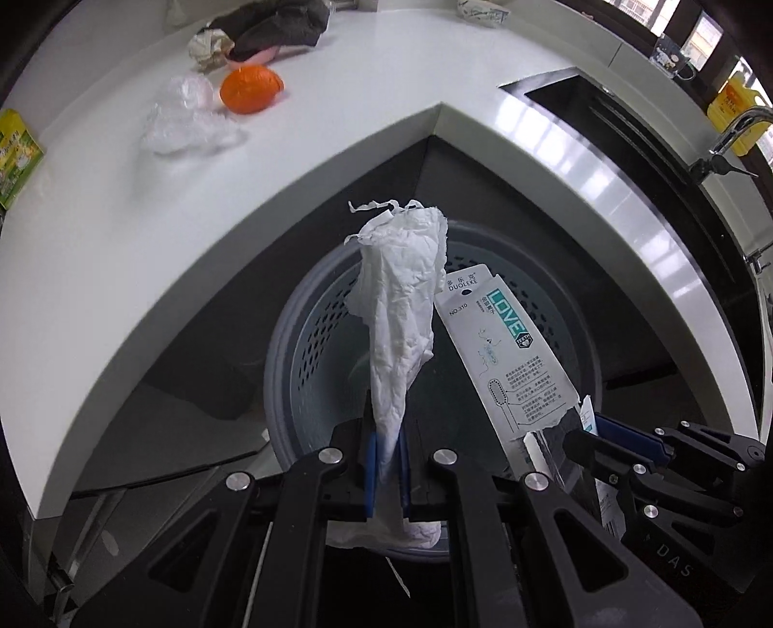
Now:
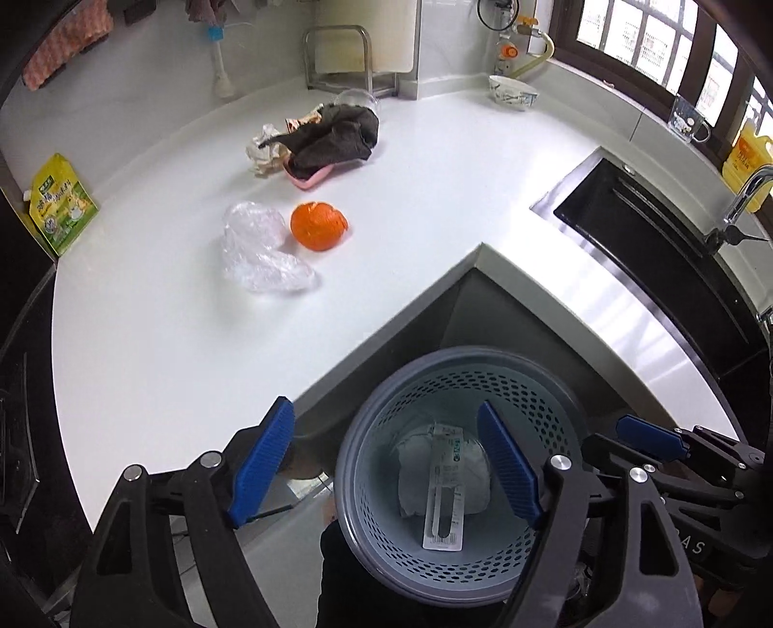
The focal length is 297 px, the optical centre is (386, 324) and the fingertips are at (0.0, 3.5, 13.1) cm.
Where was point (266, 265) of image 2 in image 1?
[185, 124]
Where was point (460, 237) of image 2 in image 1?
[416, 96]
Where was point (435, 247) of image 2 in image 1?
[385, 102]
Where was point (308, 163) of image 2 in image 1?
[248, 45]
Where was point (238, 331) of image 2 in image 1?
[150, 198]
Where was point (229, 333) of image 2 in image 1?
[141, 202]
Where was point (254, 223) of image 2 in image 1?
[179, 88]
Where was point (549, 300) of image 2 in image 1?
[528, 162]
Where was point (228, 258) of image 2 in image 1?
[149, 127]
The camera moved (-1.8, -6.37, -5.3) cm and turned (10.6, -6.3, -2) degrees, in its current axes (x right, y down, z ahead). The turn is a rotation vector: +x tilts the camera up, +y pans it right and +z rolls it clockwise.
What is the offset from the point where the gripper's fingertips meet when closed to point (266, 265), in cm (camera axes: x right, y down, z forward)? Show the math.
Match in image 1: (185, 124)
Lens distortion: too large to triangulate
Estimated depth ≈ 22.7 cm
Right of the camera ≈ -9.9 cm
Down from the camera ≈ -4.8 cm
Offset = (right, down, depth) − fingertips = (-9.9, -4.8, 22.7) − (0.0, 3.5, 13.1) = (-9.9, -8.3, 9.6) cm
Between the fingers? no
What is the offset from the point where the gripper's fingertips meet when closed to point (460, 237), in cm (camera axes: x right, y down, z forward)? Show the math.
Match in image 1: (416, 96)
Lens distortion: too large to triangulate
Estimated depth ≈ 26.8 cm
Right of the camera ≈ 7.0 cm
Down from the camera ≈ -8.3 cm
Offset = (right, down, depth) − fingertips = (7.0, -8.3, 26.8) − (0.0, 3.5, 13.1) = (7.0, -11.8, 13.7) cm
Between the fingers? no
